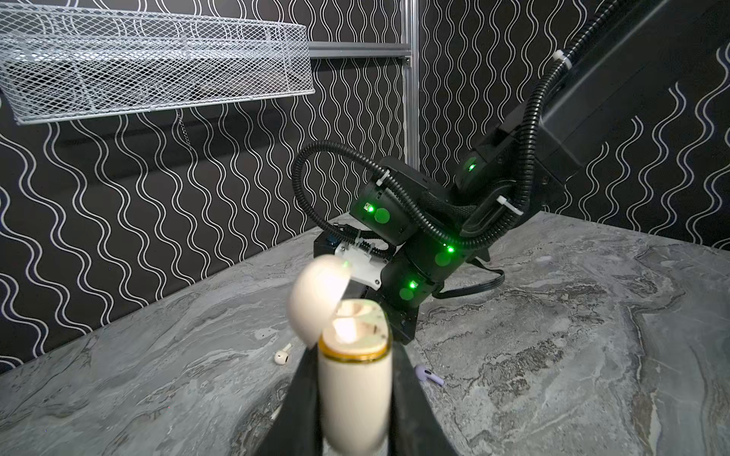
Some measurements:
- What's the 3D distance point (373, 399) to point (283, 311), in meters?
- 0.398 meters
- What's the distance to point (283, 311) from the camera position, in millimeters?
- 425 millimeters
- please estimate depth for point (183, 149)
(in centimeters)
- 49.6 centimeters
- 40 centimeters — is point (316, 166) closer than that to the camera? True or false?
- false
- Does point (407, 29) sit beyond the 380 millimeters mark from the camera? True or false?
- true
